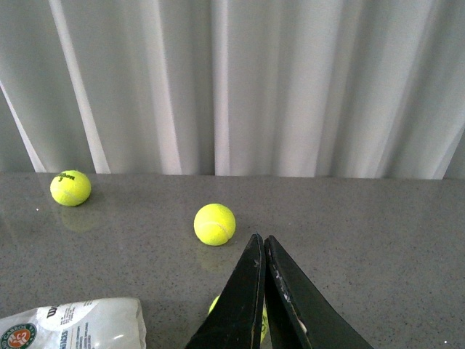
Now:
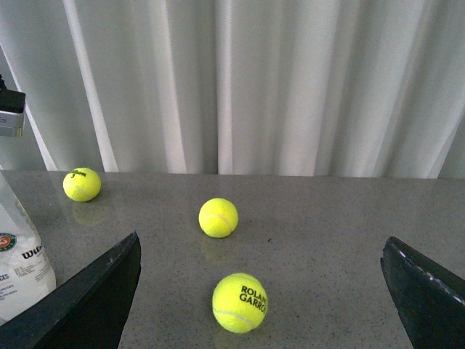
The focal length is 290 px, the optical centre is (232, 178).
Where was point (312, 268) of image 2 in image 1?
[315, 279]
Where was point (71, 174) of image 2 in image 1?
[59, 178]
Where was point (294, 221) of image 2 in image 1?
[295, 226]
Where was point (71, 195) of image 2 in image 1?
[59, 199]
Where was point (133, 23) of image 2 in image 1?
[123, 16]
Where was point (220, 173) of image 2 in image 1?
[217, 174]
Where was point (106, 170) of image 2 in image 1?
[97, 171]
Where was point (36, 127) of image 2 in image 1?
[22, 127]
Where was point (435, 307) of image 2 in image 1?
on the gripper
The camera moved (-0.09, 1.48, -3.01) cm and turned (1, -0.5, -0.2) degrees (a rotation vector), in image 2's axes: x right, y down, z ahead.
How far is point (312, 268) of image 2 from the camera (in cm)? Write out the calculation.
In image 1: (315, 279)
Lens distortion: small
Corrected for the turn = (315, 279) rotated by (-1, 0.5, 0.2) degrees = (318, 285)
Disparity in y = 285 − 268 = 17 px
Pixels from centre = 285 − 178 = 107 px
Depth = (focal length × move down − pixels from centre × move ahead) / disparity = (290 × 1.48 − 107 × (-3.01)) / 17 = (429.2 − (-322.07)) / 17 = 751.27 / 17 = 44.2 cm
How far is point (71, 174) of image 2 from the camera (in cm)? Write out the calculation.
In image 1: (59, 178)
Lens distortion: small
Corrected for the turn = (59, 178) rotated by (-1, 0.5, 0.2) degrees = (62, 182)
Disparity in x = 62 − 71 = -9 px, too small to triangulate
Estimated depth ≈ 57.0 cm
